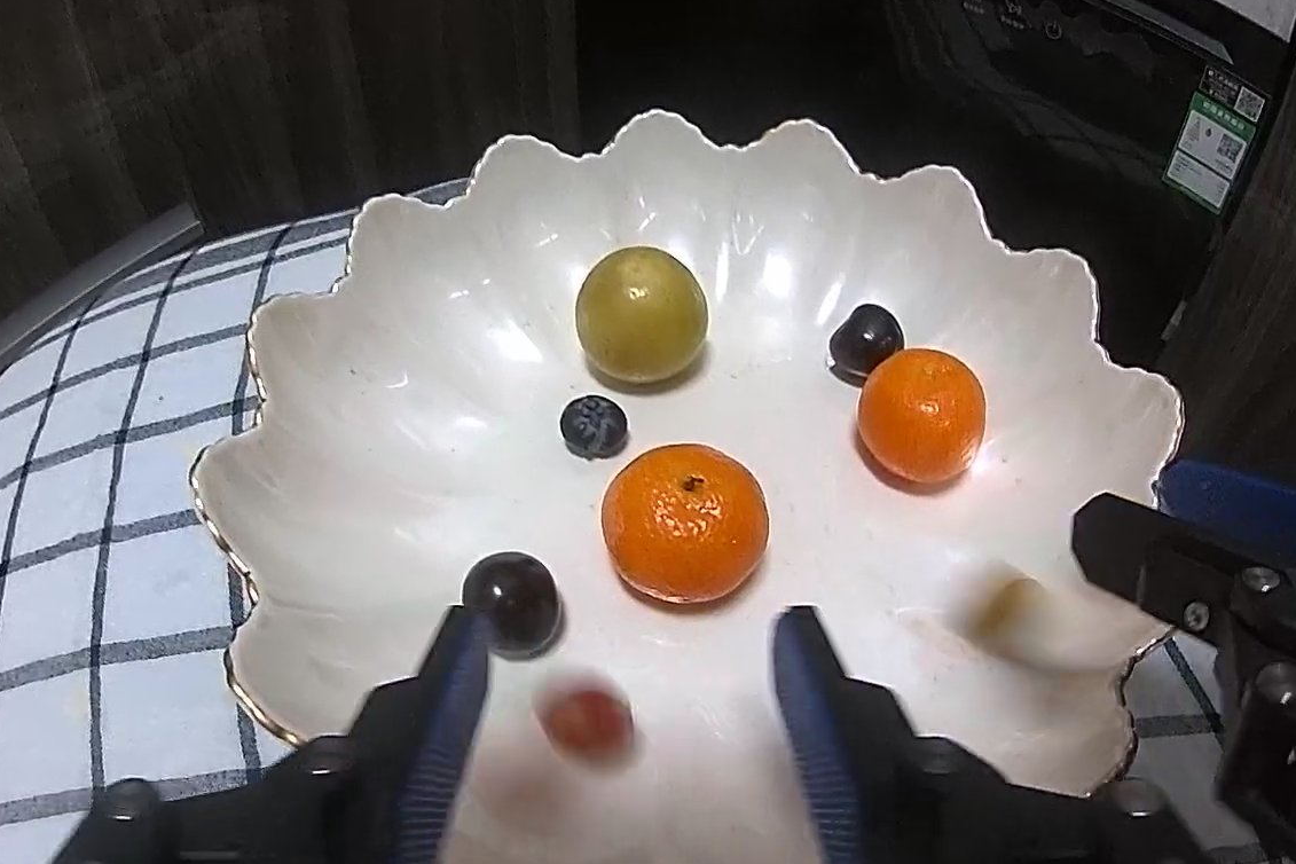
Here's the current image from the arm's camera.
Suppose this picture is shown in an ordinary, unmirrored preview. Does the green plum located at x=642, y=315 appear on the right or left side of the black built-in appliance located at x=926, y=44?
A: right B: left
B
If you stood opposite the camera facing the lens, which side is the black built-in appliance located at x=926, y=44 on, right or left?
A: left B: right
A
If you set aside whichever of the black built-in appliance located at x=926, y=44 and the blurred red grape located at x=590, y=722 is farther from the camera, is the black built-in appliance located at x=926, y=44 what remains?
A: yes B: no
B
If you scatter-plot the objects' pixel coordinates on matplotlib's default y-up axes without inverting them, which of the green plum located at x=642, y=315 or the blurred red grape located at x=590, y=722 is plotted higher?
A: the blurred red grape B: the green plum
A
